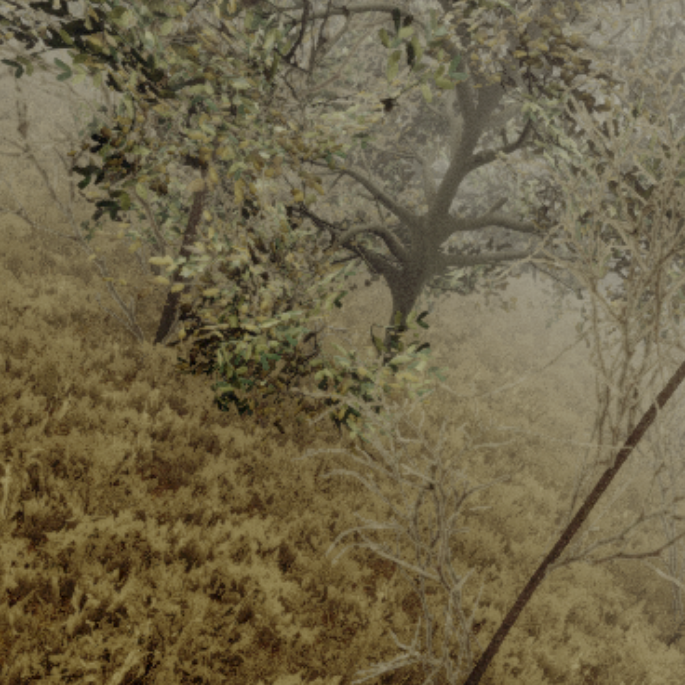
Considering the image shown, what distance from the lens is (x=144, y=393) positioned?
291 inches

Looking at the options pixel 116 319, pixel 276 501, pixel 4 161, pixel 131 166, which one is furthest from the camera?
pixel 4 161

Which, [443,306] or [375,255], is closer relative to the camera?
[375,255]

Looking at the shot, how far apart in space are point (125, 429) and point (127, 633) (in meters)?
2.45

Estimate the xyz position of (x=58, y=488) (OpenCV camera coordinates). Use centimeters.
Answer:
(-243, 129, 564)

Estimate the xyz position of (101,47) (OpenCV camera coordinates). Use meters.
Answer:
(-1.64, -2.07, 4.52)

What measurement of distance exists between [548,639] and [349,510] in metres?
2.44

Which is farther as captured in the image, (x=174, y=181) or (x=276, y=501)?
(x=174, y=181)

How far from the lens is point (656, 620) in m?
6.70

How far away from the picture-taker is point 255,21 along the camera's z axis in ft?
16.7

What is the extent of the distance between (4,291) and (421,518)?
5.75 m

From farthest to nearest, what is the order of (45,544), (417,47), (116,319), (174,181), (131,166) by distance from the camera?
(174,181) > (116,319) > (45,544) > (131,166) > (417,47)

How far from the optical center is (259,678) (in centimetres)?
456

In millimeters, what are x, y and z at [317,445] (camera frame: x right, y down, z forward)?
(-266, 1343, 7798)

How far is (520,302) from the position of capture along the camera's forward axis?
20.5 metres

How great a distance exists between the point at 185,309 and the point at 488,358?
788 centimetres

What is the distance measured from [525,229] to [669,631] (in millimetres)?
5373

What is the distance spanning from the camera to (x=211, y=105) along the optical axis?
17.3ft

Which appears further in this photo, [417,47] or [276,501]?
[276,501]

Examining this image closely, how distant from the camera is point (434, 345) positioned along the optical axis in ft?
40.4

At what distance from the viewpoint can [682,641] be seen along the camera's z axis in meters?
6.30

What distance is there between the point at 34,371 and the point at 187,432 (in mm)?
1632

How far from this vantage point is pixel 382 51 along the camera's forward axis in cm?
984
